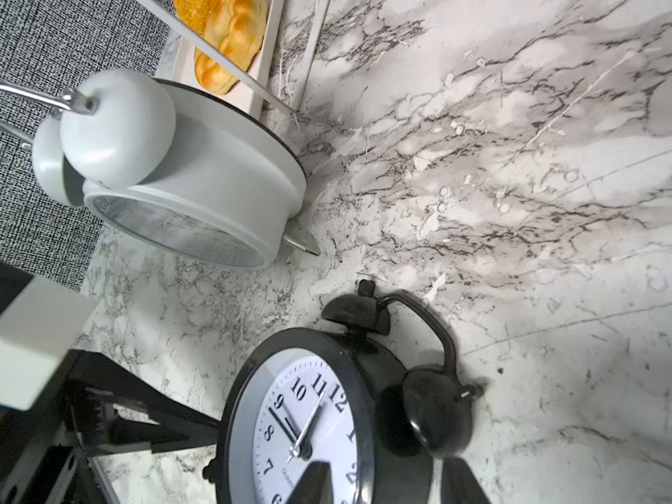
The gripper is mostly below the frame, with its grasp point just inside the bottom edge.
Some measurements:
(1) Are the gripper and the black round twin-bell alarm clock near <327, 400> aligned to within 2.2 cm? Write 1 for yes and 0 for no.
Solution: 0
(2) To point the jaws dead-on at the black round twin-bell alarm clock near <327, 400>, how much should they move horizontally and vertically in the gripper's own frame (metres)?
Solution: Move the gripper 0.027 m to the left and 0.033 m down.
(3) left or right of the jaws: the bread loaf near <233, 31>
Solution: I'd say left.
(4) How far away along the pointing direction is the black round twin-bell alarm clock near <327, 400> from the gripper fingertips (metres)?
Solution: About 0.062 m along the axis.
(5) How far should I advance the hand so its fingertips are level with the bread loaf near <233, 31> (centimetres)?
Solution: 34.4 cm in the pointing direction.
